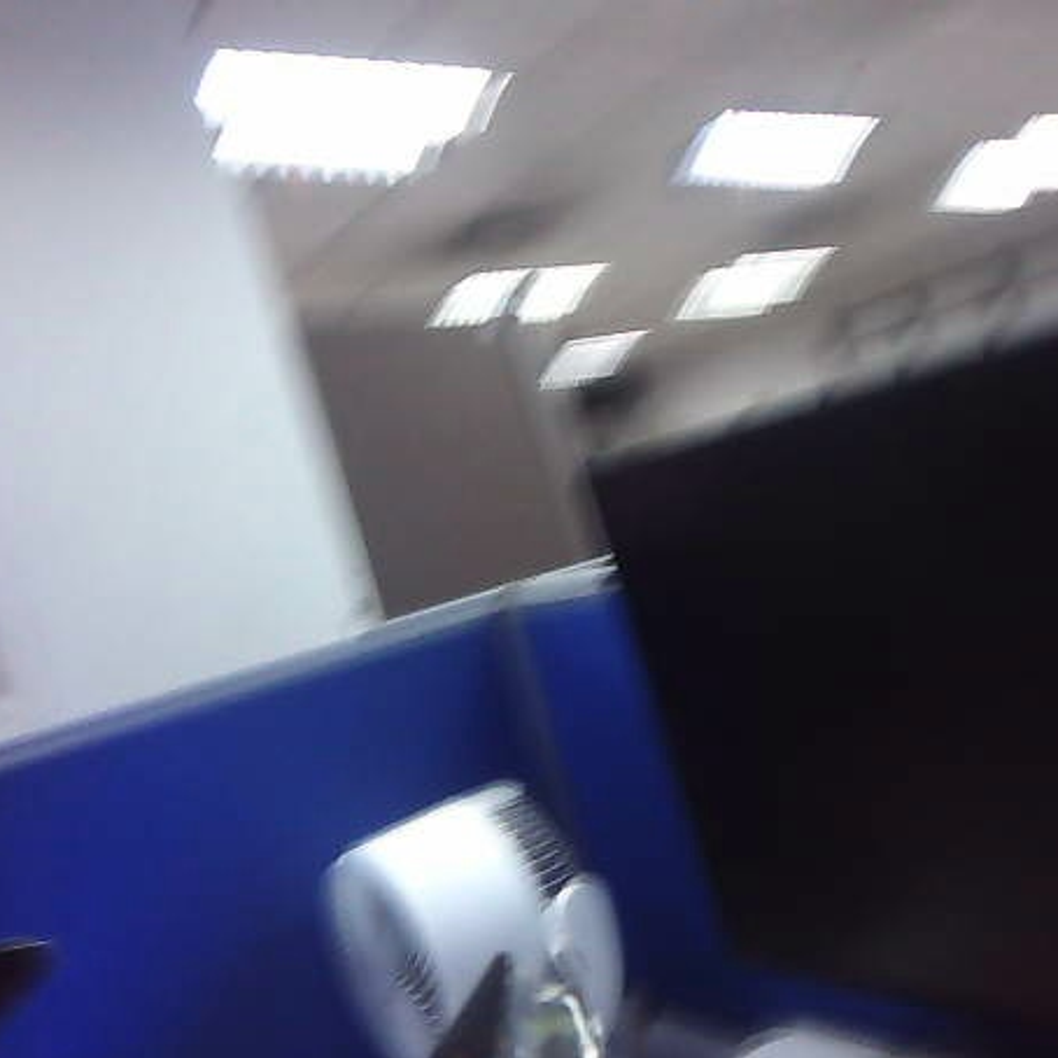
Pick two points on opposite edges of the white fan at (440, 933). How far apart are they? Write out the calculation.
Physical size ≈ 23.0 cm
Edge pixels: (343, 958), (607, 892)
Apparent size = sqrt((607 - 343)^2 + (958 - 892)^2) = 272 px
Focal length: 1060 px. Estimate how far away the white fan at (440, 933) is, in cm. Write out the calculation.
Distance = focal length * physical size / apparent size = 1060 * 23.0 / 272 = 89.6 cm
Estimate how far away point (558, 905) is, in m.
0.824
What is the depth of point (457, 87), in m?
3.260
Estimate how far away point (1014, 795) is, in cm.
52.3
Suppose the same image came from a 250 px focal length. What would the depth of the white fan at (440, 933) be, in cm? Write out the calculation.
Distance = focal length * physical size / apparent size = 250 * 23.0 / 272 = 21.1 cm
